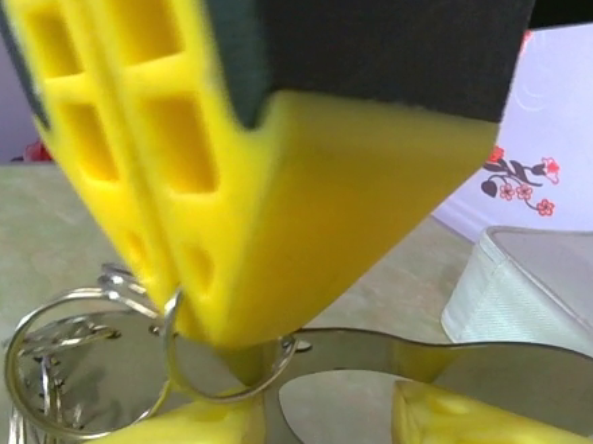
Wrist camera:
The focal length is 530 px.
Operator: What's the distance to the spot at pixel (387, 61) from the camera position, in cm? Digits only.
Robot: 4.5
Operator: How far does the spot at pixel (99, 93) sit from the spot at pixel (387, 61), in cm? Digits only.
Robot: 3.0
Operator: Can you estimate how far the spot at pixel (244, 320) is from the spot at pixel (142, 59), in cm? Digits only.
Robot: 2.9
Operator: What is the depth value of the spot at pixel (244, 320), in cm? Digits only.
Robot: 5.9
